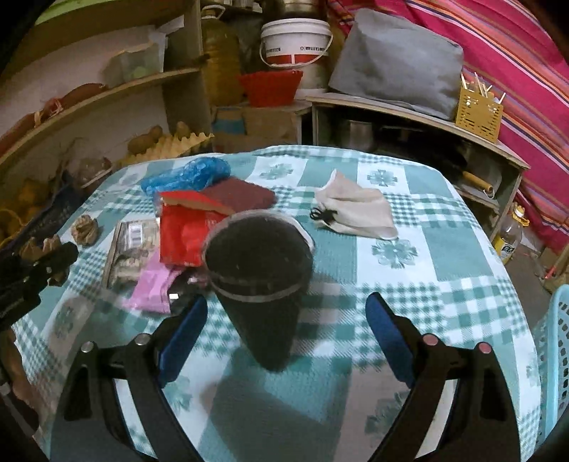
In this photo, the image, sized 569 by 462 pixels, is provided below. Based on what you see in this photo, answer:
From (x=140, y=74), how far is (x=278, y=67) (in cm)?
51.9

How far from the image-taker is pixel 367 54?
1.673 feet

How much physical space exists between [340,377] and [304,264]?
3.22 inches

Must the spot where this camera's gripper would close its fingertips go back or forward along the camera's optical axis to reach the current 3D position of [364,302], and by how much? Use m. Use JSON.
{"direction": "forward", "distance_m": 0.026}

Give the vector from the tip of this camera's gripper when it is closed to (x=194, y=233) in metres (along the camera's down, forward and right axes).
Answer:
(-0.037, 0.030, -0.071)

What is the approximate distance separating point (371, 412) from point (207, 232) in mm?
174

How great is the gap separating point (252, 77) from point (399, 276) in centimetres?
70.3

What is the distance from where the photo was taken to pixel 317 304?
0.517ft

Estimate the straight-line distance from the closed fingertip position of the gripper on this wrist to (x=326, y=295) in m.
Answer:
0.048

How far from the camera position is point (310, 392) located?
0.354ft

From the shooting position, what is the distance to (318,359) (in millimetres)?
125

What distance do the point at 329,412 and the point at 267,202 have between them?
0.216 m

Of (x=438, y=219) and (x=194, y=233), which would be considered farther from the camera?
(x=438, y=219)

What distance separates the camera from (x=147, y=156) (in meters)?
0.592

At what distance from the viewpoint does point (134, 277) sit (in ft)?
0.539

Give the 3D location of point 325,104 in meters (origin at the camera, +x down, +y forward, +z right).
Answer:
(-0.405, 0.596, 0.128)

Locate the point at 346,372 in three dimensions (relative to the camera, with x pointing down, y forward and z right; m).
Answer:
(0.089, 0.116, 0.039)

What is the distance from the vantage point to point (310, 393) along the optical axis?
107mm

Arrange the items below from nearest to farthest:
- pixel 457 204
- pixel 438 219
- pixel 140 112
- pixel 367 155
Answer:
pixel 438 219, pixel 457 204, pixel 367 155, pixel 140 112

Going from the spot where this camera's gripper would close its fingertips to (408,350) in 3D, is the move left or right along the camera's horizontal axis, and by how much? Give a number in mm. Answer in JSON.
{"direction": "right", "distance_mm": 45}

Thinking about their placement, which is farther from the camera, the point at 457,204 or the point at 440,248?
the point at 457,204

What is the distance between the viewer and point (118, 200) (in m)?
0.302

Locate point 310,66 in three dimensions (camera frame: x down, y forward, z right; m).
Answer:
(-0.650, 0.671, 0.098)

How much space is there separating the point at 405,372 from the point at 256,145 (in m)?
0.704

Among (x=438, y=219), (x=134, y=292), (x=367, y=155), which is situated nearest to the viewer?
(x=134, y=292)

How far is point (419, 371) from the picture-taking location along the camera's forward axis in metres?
0.055

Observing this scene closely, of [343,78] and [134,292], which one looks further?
[343,78]
